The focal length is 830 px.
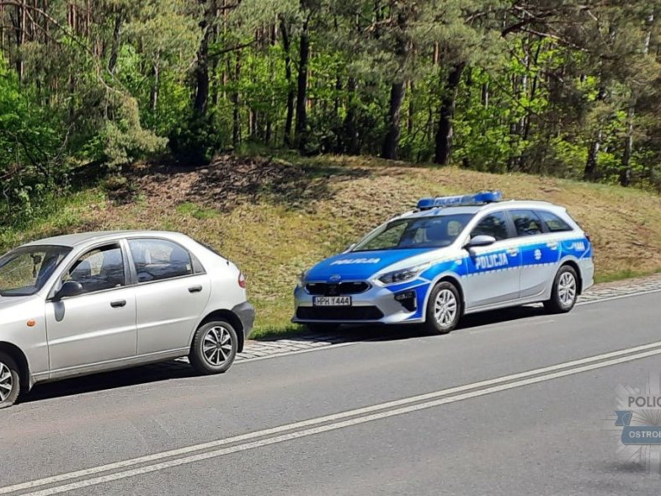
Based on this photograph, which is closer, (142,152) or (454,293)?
(454,293)

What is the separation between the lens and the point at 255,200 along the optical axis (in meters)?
25.0

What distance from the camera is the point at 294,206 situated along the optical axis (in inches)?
970

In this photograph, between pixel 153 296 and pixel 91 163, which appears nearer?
pixel 153 296

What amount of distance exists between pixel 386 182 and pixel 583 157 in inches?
788

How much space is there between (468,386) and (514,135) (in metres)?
33.7

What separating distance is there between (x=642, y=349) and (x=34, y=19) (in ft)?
61.4

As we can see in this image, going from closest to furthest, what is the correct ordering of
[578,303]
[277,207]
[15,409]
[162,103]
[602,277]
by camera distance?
[15,409] → [578,303] → [602,277] → [277,207] → [162,103]

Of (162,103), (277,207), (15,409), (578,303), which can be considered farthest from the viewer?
(162,103)

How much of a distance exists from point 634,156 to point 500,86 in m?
9.01

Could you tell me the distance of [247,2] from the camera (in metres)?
24.7

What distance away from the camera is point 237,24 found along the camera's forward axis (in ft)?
81.5

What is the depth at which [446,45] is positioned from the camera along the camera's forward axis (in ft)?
84.1

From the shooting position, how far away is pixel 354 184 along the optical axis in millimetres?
26278

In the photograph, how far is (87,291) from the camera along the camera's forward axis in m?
8.33

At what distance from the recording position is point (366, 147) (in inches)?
1412

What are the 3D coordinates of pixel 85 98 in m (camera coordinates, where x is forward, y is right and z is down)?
(22.36, -6.66, -4.05)

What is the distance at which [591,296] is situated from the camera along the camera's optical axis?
51.5ft

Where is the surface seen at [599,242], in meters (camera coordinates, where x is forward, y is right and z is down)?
(23.67, 7.56, -0.17)

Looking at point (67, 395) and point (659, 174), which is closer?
point (67, 395)

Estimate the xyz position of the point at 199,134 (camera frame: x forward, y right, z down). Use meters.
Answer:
(27.23, -4.30, -3.75)

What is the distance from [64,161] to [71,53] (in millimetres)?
5542

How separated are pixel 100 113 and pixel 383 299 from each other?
1403 cm
